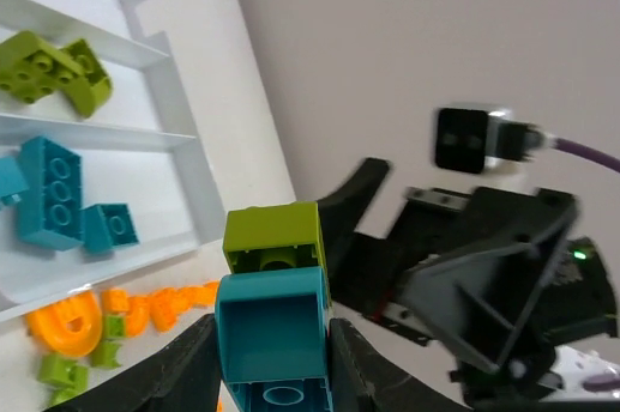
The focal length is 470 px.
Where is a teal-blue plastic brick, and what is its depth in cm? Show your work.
Location: (49, 220)
Edge pixels: (49, 140), (49, 248)
Apparent size = 248 - 140 = 108 px
Real size ≈ 6.8 cm
Depth = focal length · real size / apparent size = 470 · 6.8 / 108 = 29.6 cm
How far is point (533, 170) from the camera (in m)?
0.71
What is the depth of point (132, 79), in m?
0.43
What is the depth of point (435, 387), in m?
0.81
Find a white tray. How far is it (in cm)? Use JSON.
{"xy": [139, 147], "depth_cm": 40.3}
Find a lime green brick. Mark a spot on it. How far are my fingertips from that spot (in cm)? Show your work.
Where the fingertips would meet: pixel (282, 326), depth ≈ 14.9 cm
Lime green brick: pixel (265, 237), depth ≈ 15.4 cm
Forward = object depth - fingertip depth = 15.4 - 14.9 = 0.5 cm
Right of the fingertips ≈ -0.6 cm
Down from the fingertips ≈ -2.8 cm
Distance = √(forward² + right² + down²) = √(0.5² + (-0.6)² + (-2.8)²) = 2.9 cm
